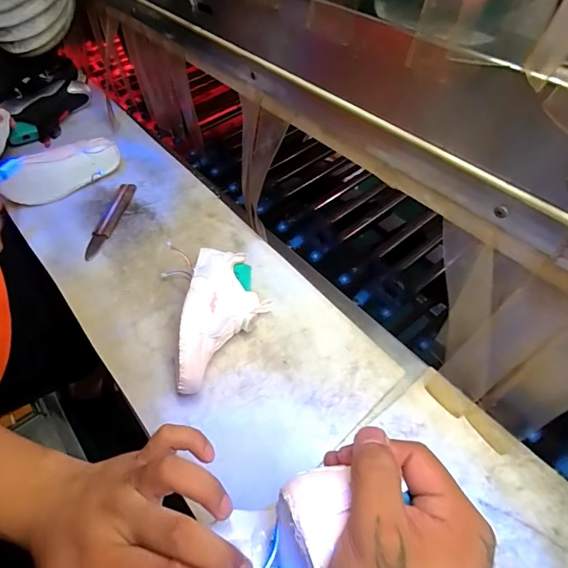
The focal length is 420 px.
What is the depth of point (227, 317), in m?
0.459
